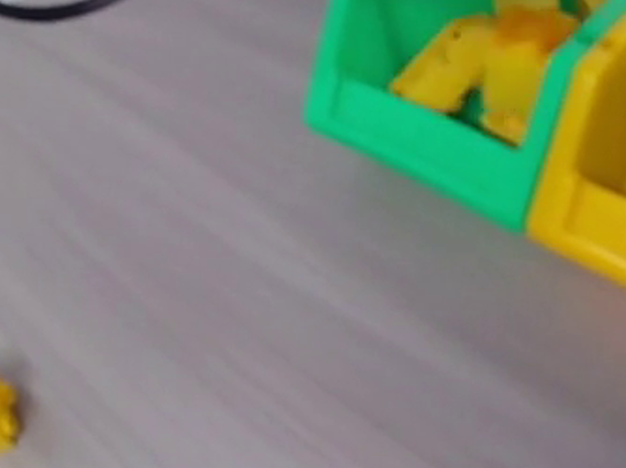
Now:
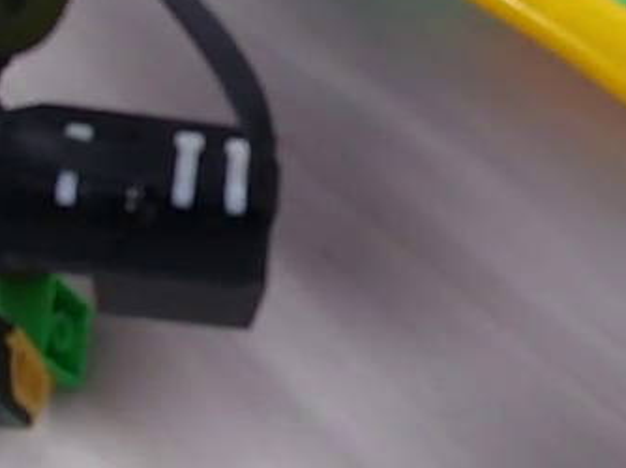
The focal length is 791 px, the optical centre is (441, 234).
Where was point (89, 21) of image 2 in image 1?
[144, 292]
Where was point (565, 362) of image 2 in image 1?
out of view
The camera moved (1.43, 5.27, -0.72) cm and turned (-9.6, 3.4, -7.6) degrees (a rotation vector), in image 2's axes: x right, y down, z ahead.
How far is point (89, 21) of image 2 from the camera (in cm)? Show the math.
Same point in image 1: (144, 292)
Lens distortion: too large to triangulate
Depth by eye ≈ 33.9 cm
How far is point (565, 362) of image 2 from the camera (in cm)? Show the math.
Same point in image 1: out of view, so can't triangulate
Depth by eye ≈ 26.0 cm
